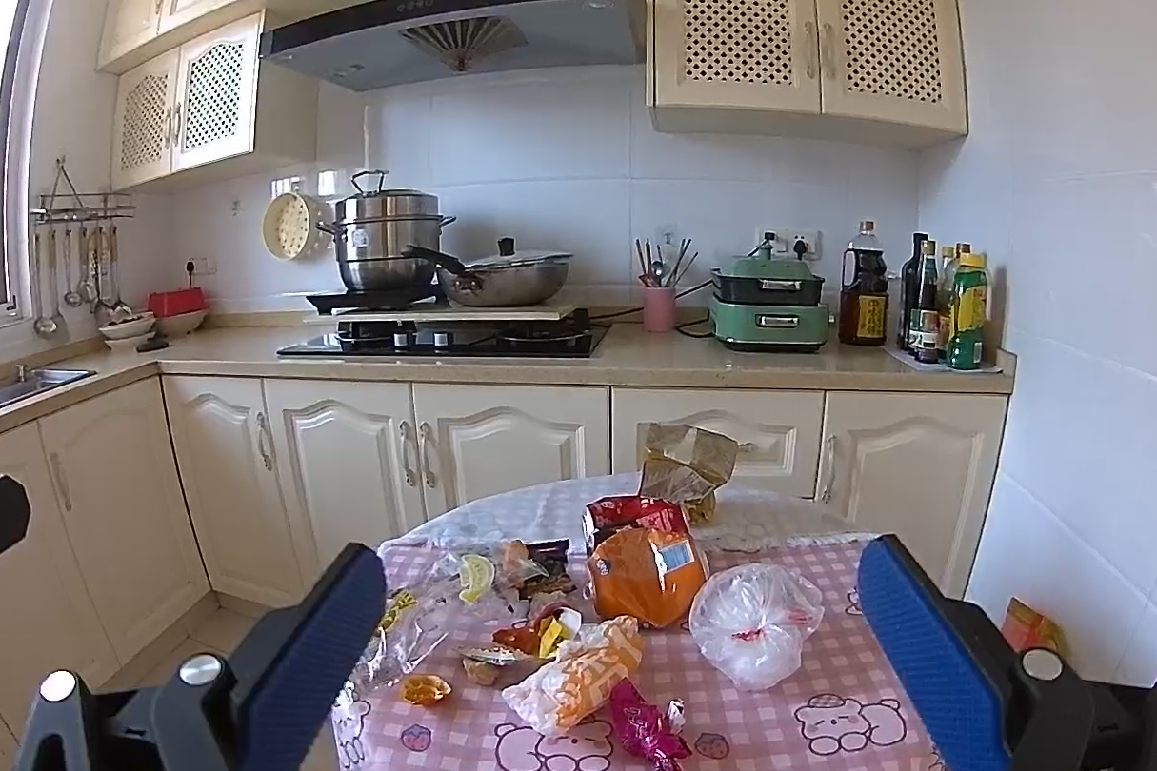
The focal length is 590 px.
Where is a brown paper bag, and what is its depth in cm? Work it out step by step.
Location: (688, 461)
Edges: (641, 458), (726, 483)
Apparent size = sqrt((726 - 641)^2 + (483 - 458)^2) = 89 px
True size: about 9.1 cm
Depth = focal length * true size / apparent size = 590 * 9.1 / 89 = 60.3 cm
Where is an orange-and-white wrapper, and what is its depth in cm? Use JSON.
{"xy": [586, 670], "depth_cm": 36.2}
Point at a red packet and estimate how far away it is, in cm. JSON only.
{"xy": [633, 518], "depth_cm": 58.3}
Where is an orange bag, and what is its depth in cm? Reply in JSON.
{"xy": [645, 575], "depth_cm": 49.4}
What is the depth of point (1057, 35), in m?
0.722
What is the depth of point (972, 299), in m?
1.038
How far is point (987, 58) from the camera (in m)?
0.994
